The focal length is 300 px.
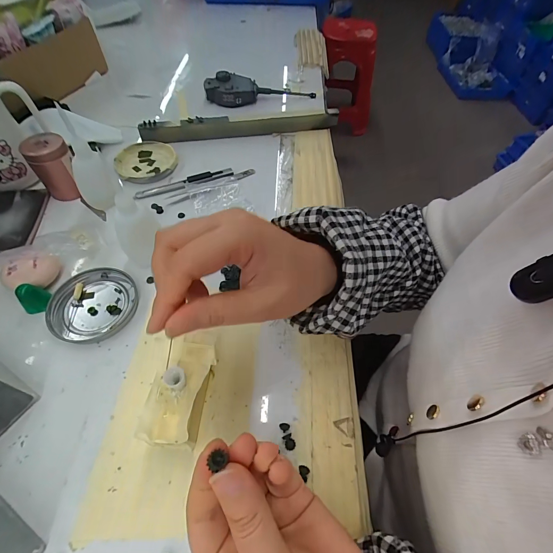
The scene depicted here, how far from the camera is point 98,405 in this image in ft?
0.82

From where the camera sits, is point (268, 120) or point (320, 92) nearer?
point (268, 120)

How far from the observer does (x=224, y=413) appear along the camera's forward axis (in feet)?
0.82

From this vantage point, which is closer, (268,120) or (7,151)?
(7,151)

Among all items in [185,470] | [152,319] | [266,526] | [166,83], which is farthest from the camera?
[166,83]

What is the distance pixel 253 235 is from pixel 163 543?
212mm

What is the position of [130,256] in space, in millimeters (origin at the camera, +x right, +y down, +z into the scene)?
(-150, -21, 312)

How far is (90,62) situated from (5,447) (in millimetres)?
611

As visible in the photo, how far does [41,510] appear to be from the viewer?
0.689 ft

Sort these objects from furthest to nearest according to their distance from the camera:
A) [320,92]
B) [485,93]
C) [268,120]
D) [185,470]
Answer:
[485,93] > [320,92] > [268,120] > [185,470]

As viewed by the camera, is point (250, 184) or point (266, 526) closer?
point (266, 526)

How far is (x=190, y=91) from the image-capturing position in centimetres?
52.5

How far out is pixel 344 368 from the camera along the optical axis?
0.27m

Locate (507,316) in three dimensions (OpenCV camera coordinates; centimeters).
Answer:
(13.9, 2.4, 18.4)

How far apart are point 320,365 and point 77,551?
210 millimetres

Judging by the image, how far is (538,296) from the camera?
0.535ft

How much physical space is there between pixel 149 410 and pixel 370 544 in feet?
0.54

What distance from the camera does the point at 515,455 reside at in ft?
0.54

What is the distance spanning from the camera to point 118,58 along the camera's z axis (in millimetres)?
682

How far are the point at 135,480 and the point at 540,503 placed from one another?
0.803 ft

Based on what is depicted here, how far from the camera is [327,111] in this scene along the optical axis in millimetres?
469

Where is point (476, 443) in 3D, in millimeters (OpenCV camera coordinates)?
(118, 98, 180)

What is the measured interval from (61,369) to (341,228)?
26.1cm
